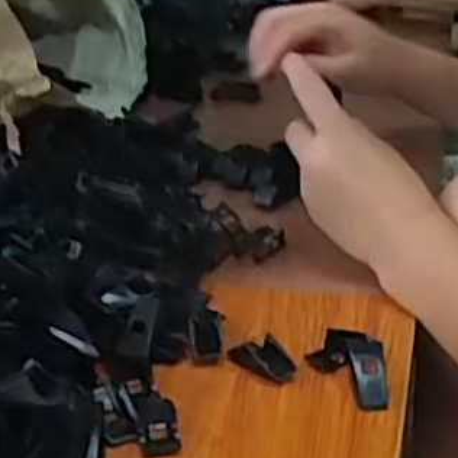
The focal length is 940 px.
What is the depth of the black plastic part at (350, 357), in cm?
50.8
